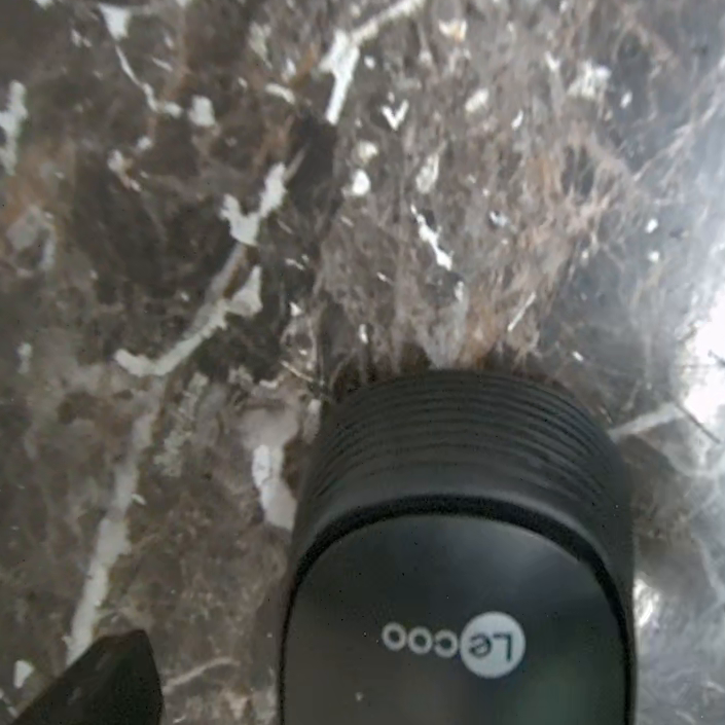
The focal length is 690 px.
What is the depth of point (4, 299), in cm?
12.9
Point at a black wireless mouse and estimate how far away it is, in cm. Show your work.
Location: (457, 627)
Edge pixels: (283, 635), (631, 635)
Size in pixels = 631 - 283 = 348 px
Real size ~ 5.4 cm
Distance = focal length * real size / size in pixels = 690 * 5.4 / 348 = 10.7 cm
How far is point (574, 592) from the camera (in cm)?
10.2
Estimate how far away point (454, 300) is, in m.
0.124
